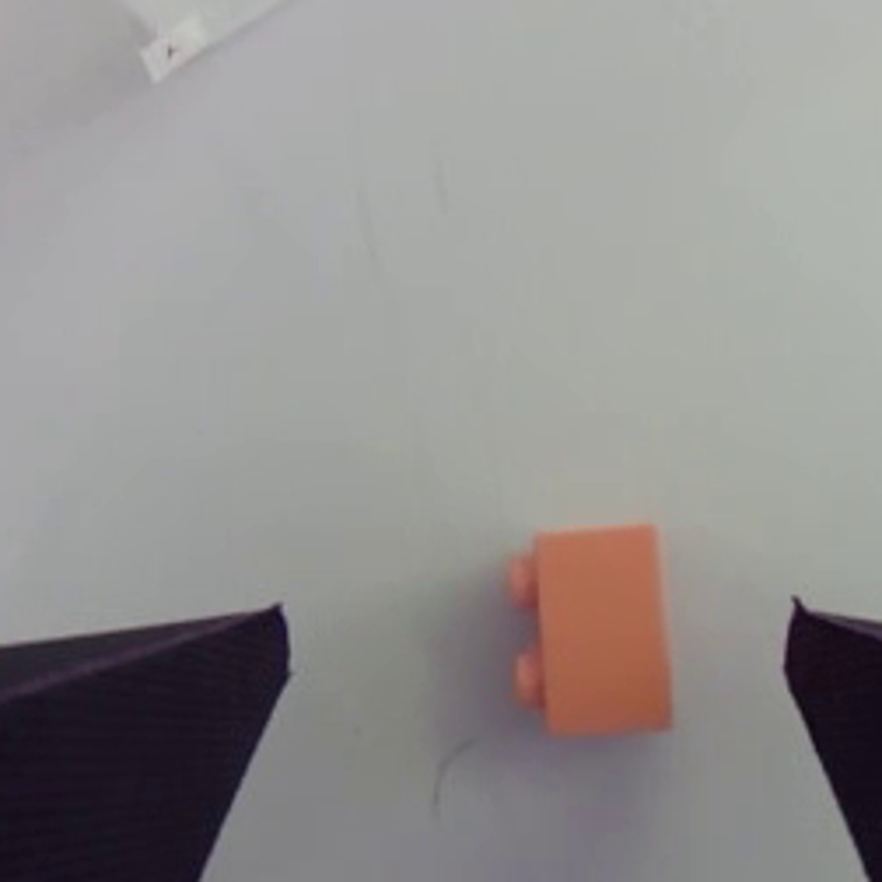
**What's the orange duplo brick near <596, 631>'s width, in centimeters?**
That'd be about 2 cm.

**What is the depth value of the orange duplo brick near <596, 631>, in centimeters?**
11 cm.

